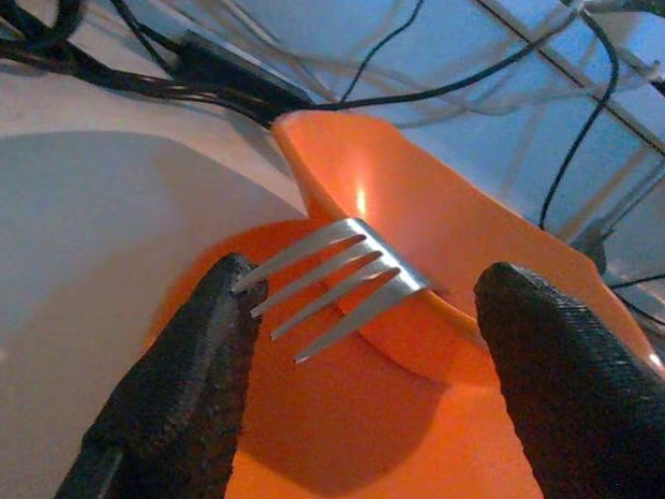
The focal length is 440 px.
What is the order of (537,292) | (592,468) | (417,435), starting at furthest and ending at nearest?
(417,435) > (537,292) > (592,468)

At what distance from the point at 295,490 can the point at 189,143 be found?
0.210 metres

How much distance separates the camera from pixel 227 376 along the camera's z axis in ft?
0.237

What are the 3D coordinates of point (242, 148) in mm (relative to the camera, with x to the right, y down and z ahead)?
(-64, -72, 308)

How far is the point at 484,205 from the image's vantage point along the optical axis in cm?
26.2

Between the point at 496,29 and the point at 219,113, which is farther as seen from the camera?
the point at 496,29

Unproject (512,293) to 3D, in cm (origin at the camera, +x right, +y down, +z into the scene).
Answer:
(3.6, 0.9, 8.7)

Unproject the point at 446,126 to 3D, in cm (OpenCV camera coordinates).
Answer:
(12.8, -13.9, 48.7)

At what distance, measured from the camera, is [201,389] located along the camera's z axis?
0.204 ft

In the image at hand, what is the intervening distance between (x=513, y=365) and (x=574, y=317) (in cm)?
1.6

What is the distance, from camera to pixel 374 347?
0.585 ft

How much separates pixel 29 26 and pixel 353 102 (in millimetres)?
279

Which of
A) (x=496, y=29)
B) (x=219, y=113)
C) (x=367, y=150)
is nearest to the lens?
(x=367, y=150)

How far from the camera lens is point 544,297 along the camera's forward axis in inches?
3.16

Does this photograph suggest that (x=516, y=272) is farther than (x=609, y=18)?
No

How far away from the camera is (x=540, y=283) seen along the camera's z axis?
8.6 cm

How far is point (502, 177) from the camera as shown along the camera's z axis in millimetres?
530

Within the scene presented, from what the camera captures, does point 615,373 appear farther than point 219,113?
No

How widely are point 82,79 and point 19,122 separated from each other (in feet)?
0.286

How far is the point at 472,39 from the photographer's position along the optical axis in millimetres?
433

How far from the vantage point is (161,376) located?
63 mm

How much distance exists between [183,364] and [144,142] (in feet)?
0.651

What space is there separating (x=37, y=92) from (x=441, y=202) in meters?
0.223
